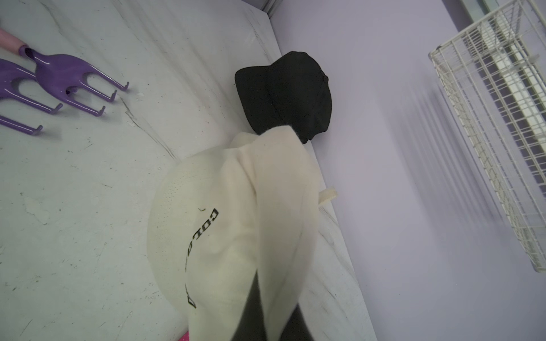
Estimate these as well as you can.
Check which of point 343,281 and point 45,171 is farther from the camera.
In this photo, of point 343,281 and point 45,171, the more distant one is point 343,281.
Does point 51,281 sit beyond the 49 centimetres mark from the camera? Reply YES or NO.
NO.
From this vantage point, how far off is point 370,231?
In this image, the depth of point 370,231 is roughly 50.1 centimetres.
From the camera, how far is point 345,224?
The camera sees point 345,224 at a depth of 55.0 centimetres.
